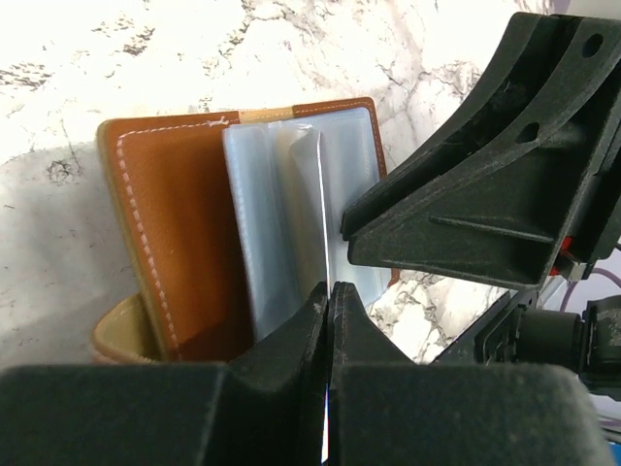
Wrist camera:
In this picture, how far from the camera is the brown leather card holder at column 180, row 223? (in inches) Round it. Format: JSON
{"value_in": 5}
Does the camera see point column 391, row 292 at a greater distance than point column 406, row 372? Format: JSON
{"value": true}
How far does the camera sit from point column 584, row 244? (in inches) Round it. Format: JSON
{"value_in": 6}
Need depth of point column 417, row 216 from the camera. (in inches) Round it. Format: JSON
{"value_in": 6}
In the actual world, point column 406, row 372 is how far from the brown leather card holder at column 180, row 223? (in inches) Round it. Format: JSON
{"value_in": 4}
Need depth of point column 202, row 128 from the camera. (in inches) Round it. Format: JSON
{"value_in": 5}
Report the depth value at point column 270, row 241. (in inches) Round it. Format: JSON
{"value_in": 5}
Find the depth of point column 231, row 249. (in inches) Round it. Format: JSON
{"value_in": 5}
